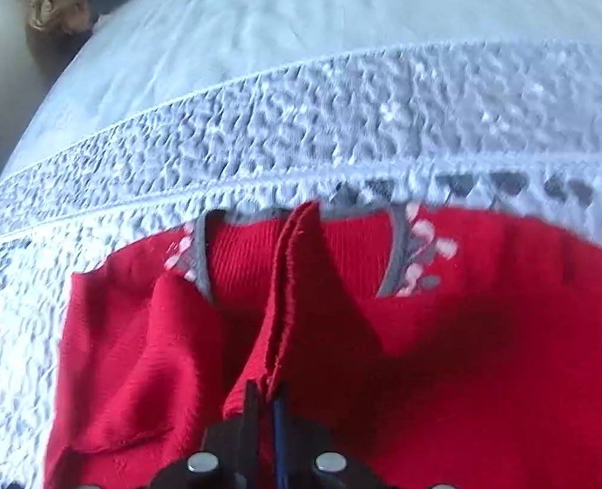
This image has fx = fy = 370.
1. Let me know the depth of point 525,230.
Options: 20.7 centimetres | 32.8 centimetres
20.7 centimetres
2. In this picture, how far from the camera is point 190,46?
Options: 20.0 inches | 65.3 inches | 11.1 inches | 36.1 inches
20.0 inches
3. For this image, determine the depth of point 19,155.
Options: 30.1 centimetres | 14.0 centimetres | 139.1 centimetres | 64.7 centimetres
64.7 centimetres
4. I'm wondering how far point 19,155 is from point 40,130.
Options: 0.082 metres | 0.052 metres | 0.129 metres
0.082 metres
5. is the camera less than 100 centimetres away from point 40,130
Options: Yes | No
Yes
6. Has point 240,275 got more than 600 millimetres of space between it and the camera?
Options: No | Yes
No
